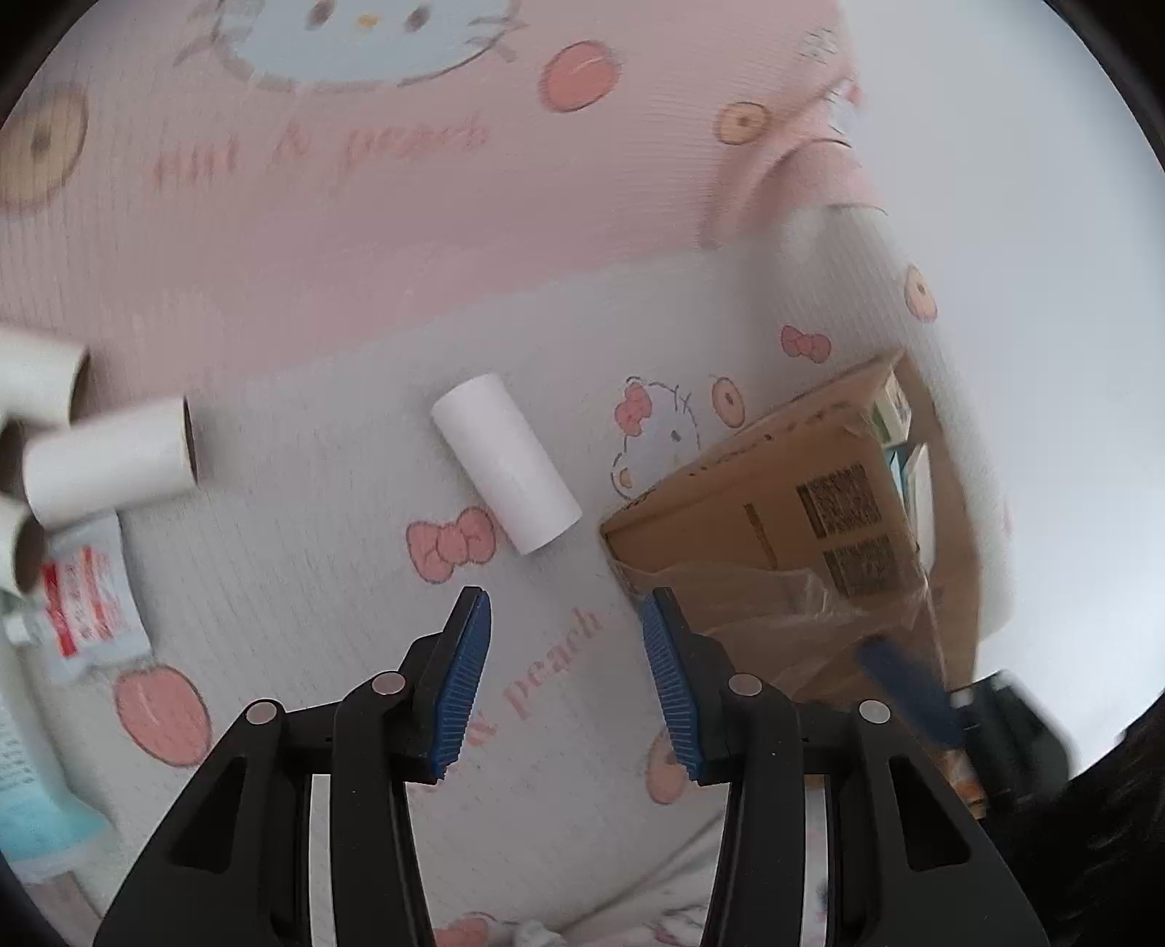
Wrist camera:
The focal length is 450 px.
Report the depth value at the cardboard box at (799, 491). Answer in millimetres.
About 185 millimetres
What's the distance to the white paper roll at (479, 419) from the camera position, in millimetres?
About 244 millimetres
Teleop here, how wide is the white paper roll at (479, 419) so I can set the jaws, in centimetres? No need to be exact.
About 4 centimetres
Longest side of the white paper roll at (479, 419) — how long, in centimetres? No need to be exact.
About 10 centimetres
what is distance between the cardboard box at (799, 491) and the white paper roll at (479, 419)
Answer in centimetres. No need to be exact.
About 17 centimetres
